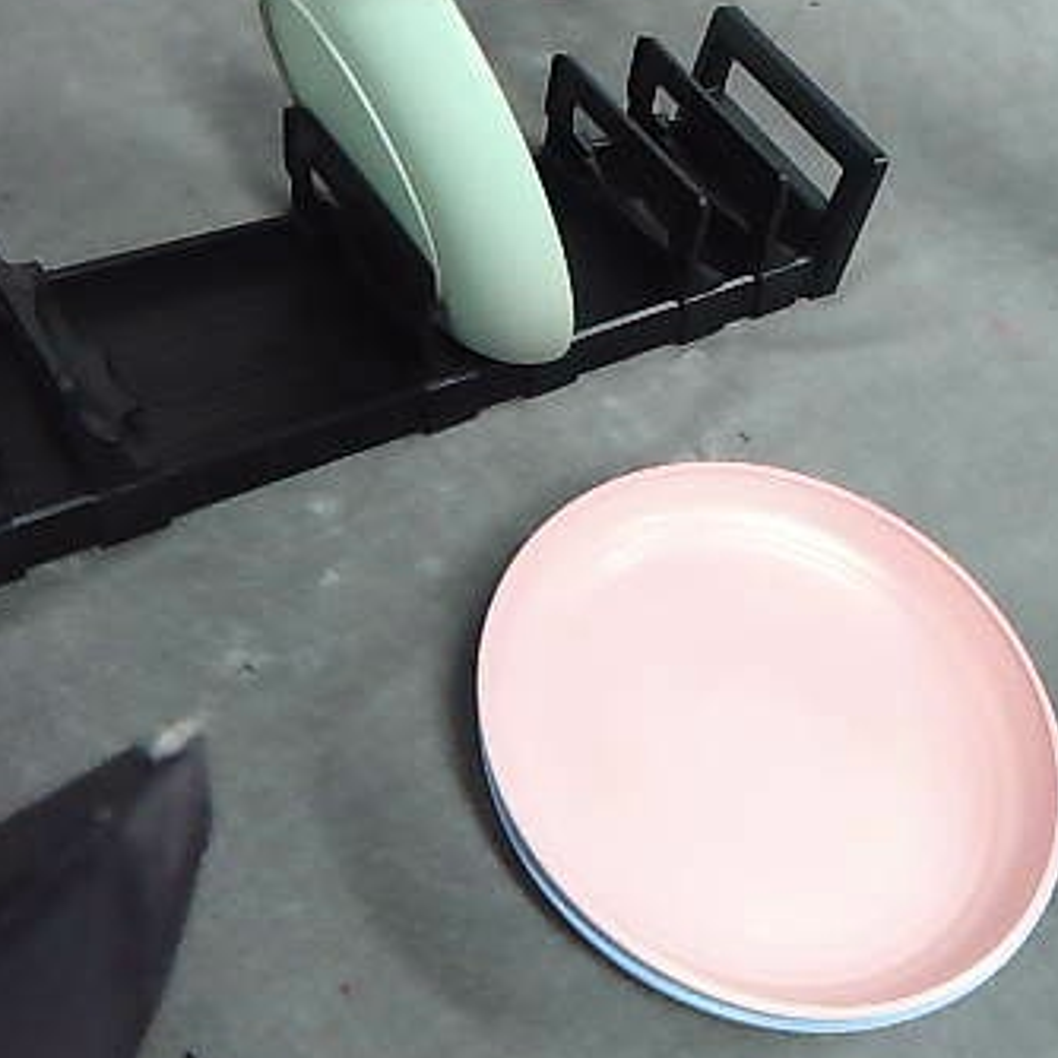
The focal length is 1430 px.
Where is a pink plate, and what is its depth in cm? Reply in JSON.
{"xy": [774, 752], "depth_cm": 48.5}
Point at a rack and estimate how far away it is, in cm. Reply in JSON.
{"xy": [30, 419], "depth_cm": 50.5}
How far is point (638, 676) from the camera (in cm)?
49.1
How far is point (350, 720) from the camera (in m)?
0.47
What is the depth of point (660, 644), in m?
0.50
